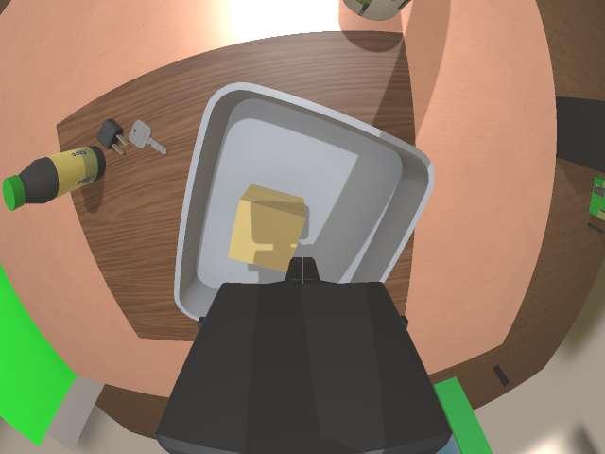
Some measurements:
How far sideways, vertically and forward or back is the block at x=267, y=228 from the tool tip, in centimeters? Left by 2.9 centimeters / up by 0.8 centimeters / forward by 5.9 centimeters
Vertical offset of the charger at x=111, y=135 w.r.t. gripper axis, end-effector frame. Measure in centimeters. Up by 10.4 centimeters
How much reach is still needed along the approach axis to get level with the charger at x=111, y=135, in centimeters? 9.1 centimeters
